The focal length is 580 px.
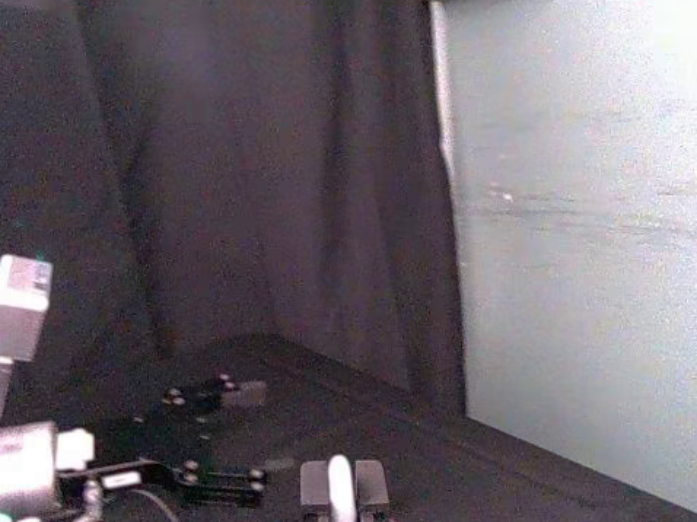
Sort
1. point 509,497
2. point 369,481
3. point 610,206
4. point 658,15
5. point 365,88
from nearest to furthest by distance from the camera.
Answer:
point 369,481
point 509,497
point 658,15
point 610,206
point 365,88

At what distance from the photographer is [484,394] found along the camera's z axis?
99.1 cm

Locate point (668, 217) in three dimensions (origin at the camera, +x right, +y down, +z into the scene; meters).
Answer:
(0.378, -0.051, 0.710)

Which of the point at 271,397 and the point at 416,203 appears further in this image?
the point at 416,203

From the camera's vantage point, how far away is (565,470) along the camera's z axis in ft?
1.655

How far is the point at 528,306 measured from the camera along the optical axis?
88.7 centimetres

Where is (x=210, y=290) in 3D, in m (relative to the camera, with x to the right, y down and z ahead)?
(-0.213, 0.046, 0.873)

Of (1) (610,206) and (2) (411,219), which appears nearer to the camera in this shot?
(1) (610,206)

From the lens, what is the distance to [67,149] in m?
0.716

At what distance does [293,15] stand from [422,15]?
19.3 cm

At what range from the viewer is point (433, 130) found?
2.945ft

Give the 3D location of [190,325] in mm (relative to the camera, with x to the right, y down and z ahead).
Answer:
(-245, 100, 870)

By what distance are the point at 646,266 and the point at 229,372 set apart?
55.4 centimetres

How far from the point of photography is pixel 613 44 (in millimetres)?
709

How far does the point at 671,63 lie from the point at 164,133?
0.632 m

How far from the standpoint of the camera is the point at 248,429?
624 millimetres

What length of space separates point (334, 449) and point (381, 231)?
442 mm

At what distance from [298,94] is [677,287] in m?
0.563

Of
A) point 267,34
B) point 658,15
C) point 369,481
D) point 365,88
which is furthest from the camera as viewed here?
point 365,88

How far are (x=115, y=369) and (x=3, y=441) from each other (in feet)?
1.633

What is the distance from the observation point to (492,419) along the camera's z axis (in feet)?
3.260

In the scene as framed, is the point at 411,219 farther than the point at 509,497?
Yes

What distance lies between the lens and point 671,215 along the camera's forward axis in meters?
0.707
